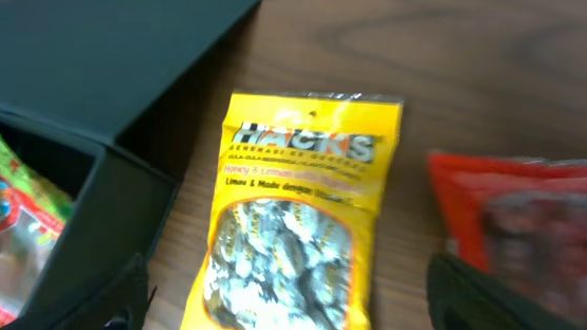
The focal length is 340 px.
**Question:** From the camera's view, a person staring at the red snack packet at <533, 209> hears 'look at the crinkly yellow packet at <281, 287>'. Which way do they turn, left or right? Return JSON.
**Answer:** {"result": "left"}

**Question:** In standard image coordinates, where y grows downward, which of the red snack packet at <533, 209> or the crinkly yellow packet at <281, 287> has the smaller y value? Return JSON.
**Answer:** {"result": "the red snack packet"}

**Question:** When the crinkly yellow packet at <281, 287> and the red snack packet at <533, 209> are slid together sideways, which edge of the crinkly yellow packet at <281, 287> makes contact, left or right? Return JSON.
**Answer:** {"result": "right"}

